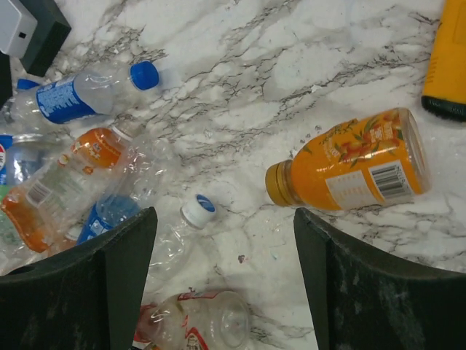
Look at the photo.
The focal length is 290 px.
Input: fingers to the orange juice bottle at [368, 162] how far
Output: 4.1 inches
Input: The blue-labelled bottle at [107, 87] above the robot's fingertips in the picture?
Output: yes
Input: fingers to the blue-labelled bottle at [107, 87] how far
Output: 11.3 inches
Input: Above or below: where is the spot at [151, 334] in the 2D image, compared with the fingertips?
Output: below
